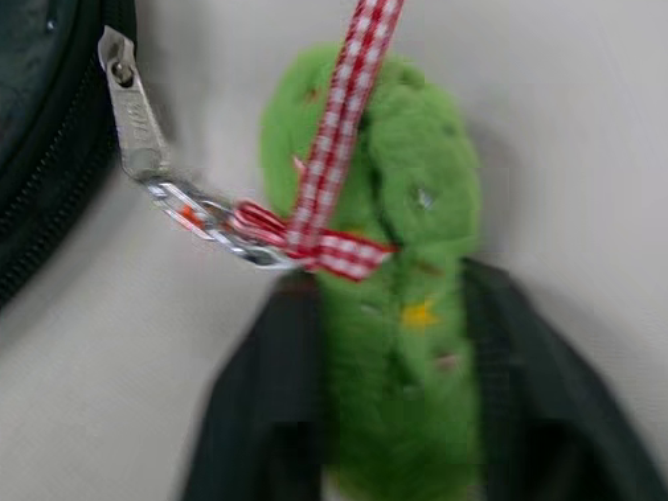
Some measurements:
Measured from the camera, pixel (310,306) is 8 cm away.
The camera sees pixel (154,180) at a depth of 11 cm.
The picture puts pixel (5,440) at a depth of 10 cm.
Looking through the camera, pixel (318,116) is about 9 cm away.
